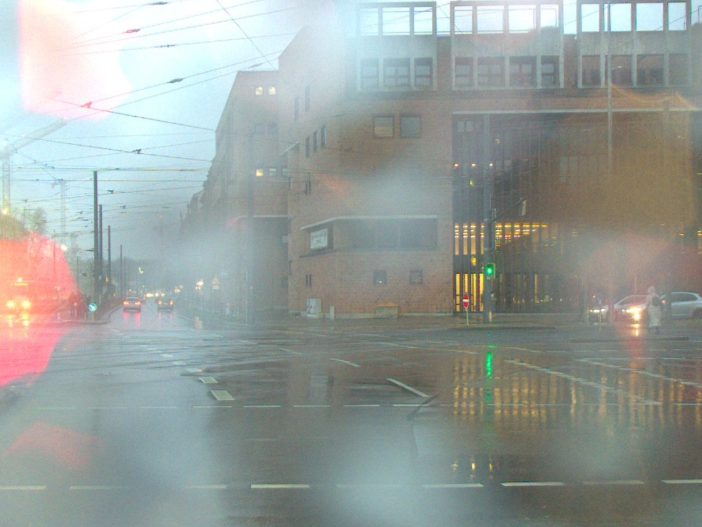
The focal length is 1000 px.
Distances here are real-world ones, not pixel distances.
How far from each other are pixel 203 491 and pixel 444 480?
6.48 feet

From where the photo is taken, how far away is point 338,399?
67875 mm

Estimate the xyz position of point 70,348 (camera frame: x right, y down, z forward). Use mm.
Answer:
(-15911, 4576, 56368)

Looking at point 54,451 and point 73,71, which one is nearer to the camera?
point 54,451

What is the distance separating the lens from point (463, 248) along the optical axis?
6682 centimetres

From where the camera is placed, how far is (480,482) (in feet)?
26.4

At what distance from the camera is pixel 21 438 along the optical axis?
10.6 m

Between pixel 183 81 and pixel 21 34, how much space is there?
1023cm

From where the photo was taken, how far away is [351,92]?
2688 inches

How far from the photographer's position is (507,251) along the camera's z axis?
65329mm

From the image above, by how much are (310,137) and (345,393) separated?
61.2 ft

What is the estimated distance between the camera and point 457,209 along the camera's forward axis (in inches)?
2647

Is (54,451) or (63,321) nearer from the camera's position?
(54,451)

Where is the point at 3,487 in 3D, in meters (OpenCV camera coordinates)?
(-2.70, 1.65, 7.69)

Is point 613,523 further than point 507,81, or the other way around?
point 507,81

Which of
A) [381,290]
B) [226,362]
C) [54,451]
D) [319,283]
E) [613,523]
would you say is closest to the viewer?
[54,451]

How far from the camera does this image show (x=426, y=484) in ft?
26.0

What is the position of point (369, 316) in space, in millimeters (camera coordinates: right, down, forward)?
(1243, 3365, 66716)

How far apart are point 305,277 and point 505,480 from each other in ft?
226

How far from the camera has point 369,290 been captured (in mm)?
66736

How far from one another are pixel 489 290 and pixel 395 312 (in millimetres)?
8580

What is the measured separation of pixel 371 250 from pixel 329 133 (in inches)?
337

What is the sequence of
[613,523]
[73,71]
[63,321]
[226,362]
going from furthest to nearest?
[226,362]
[63,321]
[613,523]
[73,71]
